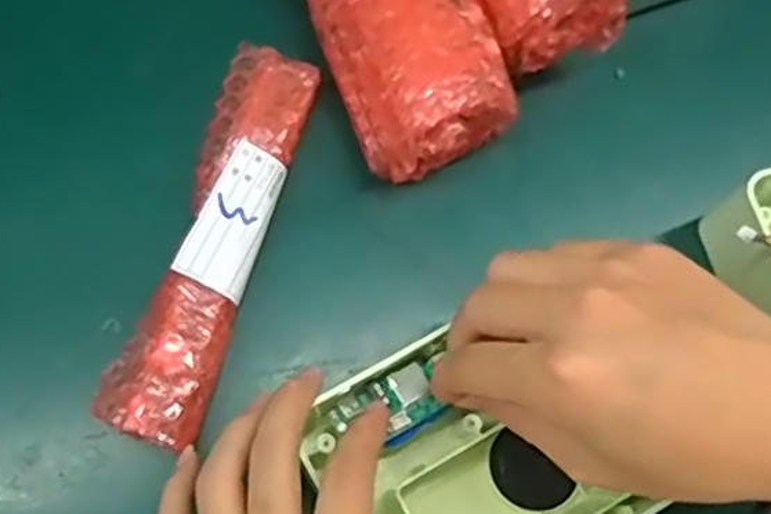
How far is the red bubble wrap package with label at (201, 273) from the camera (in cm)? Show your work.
Edges: (273, 47), (136, 438)
Real size ≈ 19.4 cm
Size in the image = √((273 − 136)² + (438 − 47)²) = 414 px
Focal length ≈ 830 px
Depth = focal length × real size ÷ size in the image = 830 × 19.4 ÷ 414 = 38.9 cm
